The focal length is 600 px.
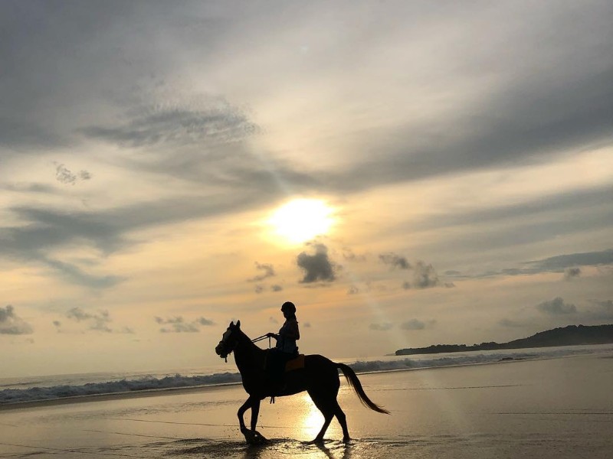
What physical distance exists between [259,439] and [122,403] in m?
12.7

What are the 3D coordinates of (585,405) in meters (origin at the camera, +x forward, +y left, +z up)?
(13.02, -6.09, -3.83)

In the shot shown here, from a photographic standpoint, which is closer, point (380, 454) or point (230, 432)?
point (380, 454)

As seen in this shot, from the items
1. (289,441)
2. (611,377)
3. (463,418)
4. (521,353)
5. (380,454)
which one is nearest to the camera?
(380,454)

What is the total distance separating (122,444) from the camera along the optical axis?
10742 millimetres

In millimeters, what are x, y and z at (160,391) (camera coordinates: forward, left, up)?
(27906, 6819, -7570)

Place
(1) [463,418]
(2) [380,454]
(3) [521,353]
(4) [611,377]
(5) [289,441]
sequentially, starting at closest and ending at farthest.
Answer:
(2) [380,454] → (5) [289,441] → (1) [463,418] → (4) [611,377] → (3) [521,353]

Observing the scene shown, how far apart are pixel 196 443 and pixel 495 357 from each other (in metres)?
47.8

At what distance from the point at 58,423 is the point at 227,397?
25.0ft

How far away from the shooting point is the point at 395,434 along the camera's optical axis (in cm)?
1049

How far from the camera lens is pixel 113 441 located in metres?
11.3

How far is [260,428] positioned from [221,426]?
39.3 inches

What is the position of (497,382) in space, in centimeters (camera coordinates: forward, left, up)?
(2169, -694, -558)

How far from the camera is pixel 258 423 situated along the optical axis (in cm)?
1372

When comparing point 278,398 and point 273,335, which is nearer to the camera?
point 273,335

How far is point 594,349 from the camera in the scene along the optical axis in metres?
58.0

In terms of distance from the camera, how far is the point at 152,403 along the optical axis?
20344 millimetres

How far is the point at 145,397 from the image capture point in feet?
78.8

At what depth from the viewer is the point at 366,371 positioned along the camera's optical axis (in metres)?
41.8

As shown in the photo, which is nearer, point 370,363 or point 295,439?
point 295,439

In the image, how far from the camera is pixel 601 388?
16.6m

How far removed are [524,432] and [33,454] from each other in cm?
821

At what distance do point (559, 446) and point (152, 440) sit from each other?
7.11 metres
